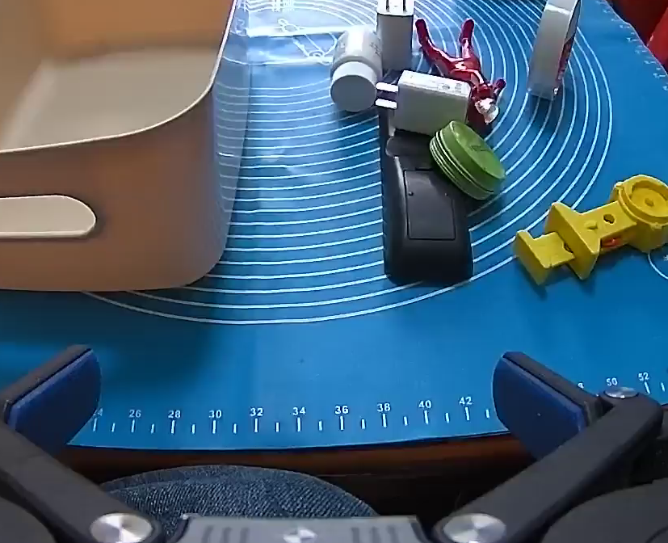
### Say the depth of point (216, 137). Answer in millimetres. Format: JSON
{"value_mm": 265}

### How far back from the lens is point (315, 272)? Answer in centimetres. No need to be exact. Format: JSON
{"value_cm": 33}

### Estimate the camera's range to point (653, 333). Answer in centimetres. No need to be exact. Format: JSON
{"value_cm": 30}

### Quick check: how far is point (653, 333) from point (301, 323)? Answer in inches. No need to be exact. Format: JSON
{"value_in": 8}

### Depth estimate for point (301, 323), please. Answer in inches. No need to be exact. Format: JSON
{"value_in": 12}

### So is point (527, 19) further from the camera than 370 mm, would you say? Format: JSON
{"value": true}

